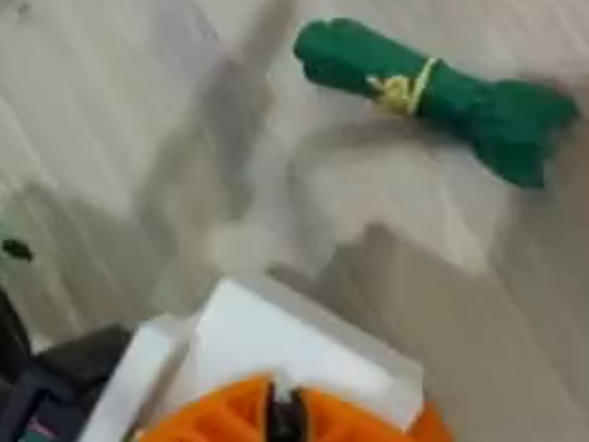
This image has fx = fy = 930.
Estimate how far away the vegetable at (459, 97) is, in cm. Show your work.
True span ≈ 9.7 cm
Endpoints: (312, 22), (555, 147)
Apparent span = √((555 - 312)² + (147 - 22)²) = 273 px
Distance = focal length × true span / apparent span = 930 × 9.7 / 273 = 33.0 cm
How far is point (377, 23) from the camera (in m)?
0.345
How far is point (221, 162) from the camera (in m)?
0.374
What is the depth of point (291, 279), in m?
0.377
